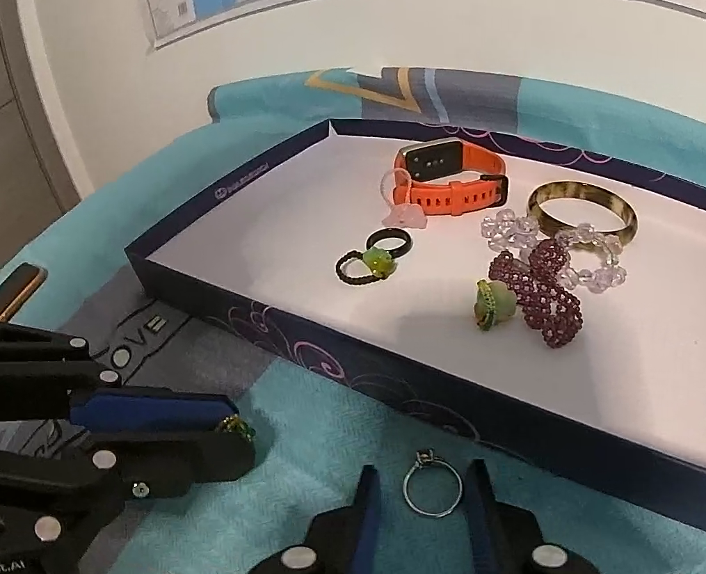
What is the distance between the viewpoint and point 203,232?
24.6 cm

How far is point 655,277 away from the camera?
166 mm

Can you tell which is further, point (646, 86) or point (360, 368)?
point (646, 86)

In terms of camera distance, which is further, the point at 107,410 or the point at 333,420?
the point at 333,420

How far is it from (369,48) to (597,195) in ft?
0.971

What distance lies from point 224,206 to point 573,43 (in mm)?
294

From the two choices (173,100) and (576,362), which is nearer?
(576,362)

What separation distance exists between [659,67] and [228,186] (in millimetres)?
327

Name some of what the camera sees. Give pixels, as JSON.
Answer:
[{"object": "thin silver ring", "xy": [432, 491]}]

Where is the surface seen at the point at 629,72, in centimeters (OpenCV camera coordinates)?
(20.5, -18.7, 25.8)

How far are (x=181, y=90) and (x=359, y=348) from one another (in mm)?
698

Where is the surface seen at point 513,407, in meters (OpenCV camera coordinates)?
(0.041, 0.030, 0.101)

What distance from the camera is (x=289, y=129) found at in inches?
16.99

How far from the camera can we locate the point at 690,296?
0.502 feet

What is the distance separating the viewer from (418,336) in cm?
16.4

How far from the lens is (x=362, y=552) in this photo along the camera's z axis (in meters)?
0.077

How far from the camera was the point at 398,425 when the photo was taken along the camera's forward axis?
13.5cm

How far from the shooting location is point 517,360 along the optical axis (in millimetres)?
145
